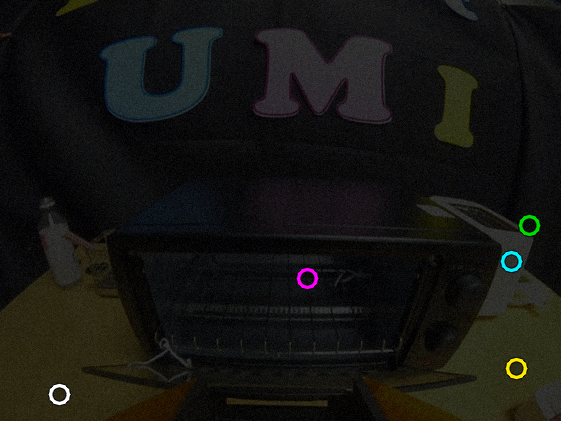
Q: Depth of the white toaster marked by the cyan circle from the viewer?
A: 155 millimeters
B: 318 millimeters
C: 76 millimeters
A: B
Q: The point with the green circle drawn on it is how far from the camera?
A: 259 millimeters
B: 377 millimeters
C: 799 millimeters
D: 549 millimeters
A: C
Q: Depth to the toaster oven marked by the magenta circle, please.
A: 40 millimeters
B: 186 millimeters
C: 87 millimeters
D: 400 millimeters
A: D
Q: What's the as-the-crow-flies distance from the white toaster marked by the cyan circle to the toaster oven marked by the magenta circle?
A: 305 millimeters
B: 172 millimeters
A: A
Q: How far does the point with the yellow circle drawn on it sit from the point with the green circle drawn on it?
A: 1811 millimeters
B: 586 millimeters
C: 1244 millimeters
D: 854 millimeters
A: D
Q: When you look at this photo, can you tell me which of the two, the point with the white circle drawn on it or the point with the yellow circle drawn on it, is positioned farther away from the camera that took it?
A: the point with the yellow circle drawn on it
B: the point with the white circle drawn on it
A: A
